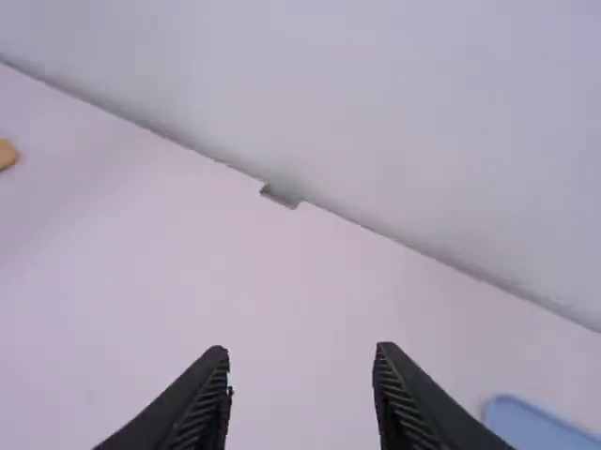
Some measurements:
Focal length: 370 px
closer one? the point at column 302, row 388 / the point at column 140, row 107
point at column 302, row 388
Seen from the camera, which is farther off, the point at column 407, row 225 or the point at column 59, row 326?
point at column 407, row 225
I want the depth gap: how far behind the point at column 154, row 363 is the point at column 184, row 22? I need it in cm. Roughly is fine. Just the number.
14
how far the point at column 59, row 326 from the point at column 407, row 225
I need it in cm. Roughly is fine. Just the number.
47
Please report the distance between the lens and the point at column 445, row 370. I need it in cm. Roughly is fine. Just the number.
44
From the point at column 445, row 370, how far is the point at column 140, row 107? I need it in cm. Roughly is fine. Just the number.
64
